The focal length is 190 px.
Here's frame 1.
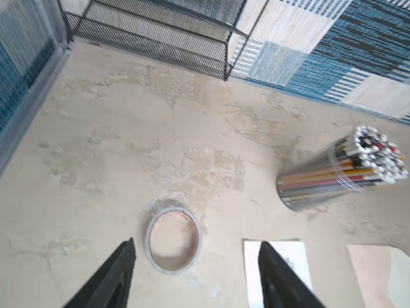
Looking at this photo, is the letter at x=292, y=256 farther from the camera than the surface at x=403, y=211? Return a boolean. False
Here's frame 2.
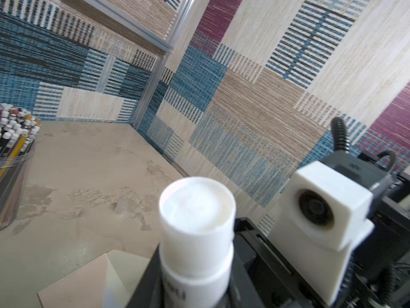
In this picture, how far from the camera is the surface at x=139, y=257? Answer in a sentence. From the lens, the surface at x=139, y=257 is about 42.4 cm away.
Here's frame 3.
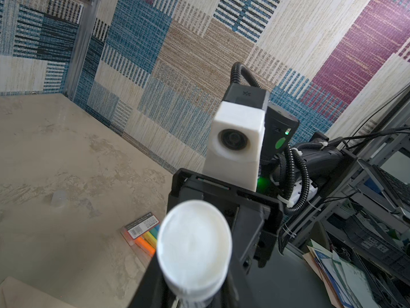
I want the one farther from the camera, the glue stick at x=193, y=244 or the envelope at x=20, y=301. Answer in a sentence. Of the glue stick at x=193, y=244 and the envelope at x=20, y=301, the camera is farther from the envelope.
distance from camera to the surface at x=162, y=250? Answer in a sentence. The surface at x=162, y=250 lies at roughly 6.4 cm from the camera.
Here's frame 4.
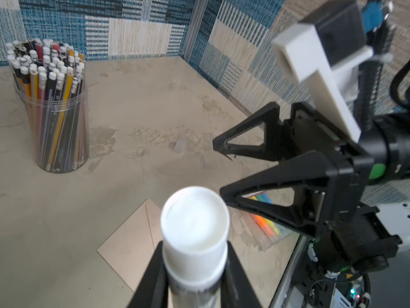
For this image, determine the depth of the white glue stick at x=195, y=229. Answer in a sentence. From the viewpoint of this photo, the white glue stick at x=195, y=229 is 6.3 cm away.
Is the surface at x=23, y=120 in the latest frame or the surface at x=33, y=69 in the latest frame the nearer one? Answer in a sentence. For the surface at x=23, y=120 in the latest frame versus the surface at x=33, y=69 in the latest frame, closer to the camera is the surface at x=33, y=69 in the latest frame.
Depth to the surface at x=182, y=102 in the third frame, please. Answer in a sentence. By my estimate, the surface at x=182, y=102 in the third frame is 69.9 cm from the camera.
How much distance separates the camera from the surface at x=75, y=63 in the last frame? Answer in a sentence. Along the camera's viewing axis, the surface at x=75, y=63 in the last frame is 23.6 cm out.
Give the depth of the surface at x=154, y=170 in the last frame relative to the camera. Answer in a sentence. The picture puts the surface at x=154, y=170 in the last frame at a depth of 41.2 cm.
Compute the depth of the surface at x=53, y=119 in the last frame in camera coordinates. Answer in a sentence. The camera is separated from the surface at x=53, y=119 in the last frame by 25.5 cm.
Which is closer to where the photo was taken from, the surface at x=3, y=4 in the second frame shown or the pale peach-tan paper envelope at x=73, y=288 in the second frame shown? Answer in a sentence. Between the surface at x=3, y=4 in the second frame shown and the pale peach-tan paper envelope at x=73, y=288 in the second frame shown, the one that comes first in depth is the pale peach-tan paper envelope at x=73, y=288 in the second frame shown.
